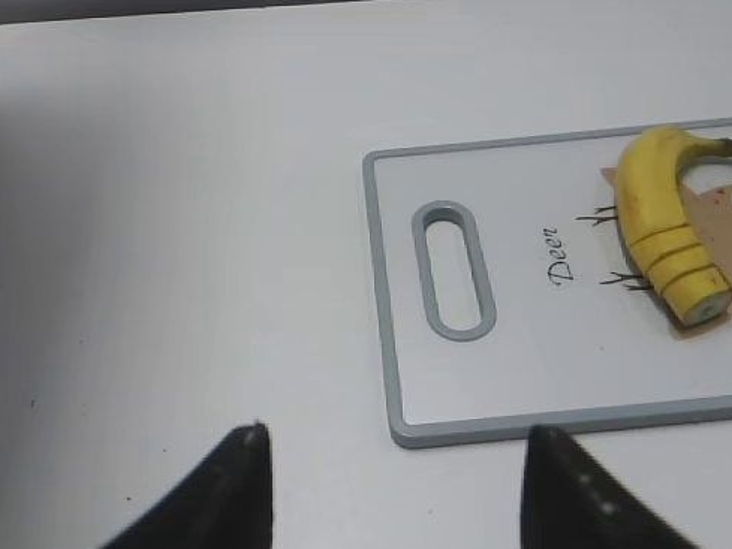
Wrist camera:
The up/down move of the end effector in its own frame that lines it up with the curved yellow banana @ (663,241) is 0.051m down.
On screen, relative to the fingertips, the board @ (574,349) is higher.
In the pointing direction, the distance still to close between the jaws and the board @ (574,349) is 0.268m.
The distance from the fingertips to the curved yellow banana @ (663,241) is 0.340m.
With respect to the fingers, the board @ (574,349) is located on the right.
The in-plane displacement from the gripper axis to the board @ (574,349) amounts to 0.102m right and 0.104m down.
